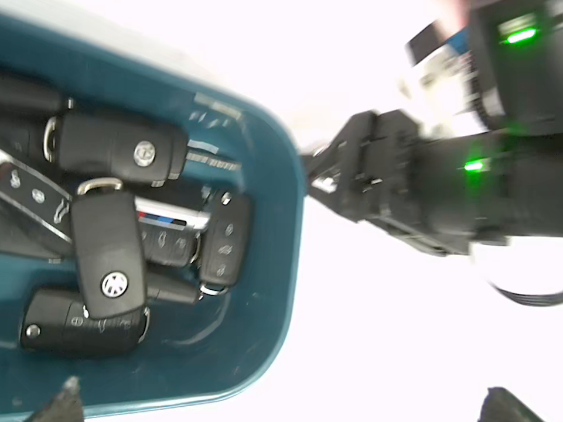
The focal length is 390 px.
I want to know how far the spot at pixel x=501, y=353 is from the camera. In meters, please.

0.546

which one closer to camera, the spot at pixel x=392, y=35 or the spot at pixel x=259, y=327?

spot at pixel x=259, y=327

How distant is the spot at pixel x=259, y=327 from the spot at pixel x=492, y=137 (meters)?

0.172

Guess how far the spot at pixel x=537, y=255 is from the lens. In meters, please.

0.210

